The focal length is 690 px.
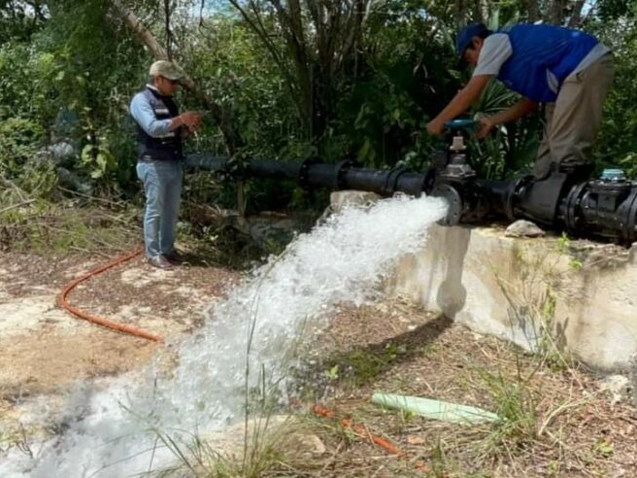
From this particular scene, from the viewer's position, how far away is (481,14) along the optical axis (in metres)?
5.83

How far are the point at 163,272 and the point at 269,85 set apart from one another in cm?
328

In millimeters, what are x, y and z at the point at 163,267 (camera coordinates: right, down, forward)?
(-665, 123, 2934)

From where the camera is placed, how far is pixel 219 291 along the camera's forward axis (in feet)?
9.39

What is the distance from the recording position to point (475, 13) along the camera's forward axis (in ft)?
19.4

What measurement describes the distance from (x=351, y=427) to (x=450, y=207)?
1.41 meters

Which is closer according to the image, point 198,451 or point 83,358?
point 83,358

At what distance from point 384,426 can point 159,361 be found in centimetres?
89

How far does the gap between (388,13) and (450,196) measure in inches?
119

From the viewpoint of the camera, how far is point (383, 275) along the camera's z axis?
4.06 m

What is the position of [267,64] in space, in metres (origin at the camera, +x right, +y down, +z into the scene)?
(-0.44, -1.49, 5.87)

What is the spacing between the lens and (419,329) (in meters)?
3.63

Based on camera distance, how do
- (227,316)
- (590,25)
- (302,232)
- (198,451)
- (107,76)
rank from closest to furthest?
(198,451)
(227,316)
(107,76)
(302,232)
(590,25)

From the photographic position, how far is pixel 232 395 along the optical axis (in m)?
2.37

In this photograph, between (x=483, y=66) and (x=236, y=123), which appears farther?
(x=236, y=123)

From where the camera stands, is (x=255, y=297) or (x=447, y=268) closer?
(x=255, y=297)

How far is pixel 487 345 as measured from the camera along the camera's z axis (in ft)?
11.1

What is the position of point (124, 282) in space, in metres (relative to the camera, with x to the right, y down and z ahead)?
(-0.66, 0.15, 2.33)

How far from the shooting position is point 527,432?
252 centimetres

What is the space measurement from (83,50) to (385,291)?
2.13 meters

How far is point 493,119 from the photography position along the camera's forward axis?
4016mm

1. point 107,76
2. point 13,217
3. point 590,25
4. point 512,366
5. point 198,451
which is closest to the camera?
point 13,217

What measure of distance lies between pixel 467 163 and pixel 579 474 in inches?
66.5
